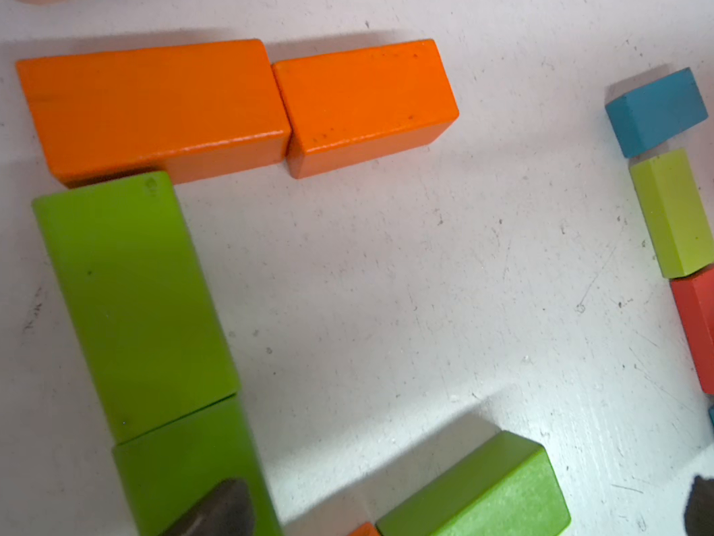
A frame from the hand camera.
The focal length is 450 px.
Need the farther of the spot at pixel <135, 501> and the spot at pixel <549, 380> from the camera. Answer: The spot at pixel <549, 380>
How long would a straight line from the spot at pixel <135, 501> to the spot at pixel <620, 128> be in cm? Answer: 23.4 cm
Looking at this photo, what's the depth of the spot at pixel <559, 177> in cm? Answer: 19.7 cm
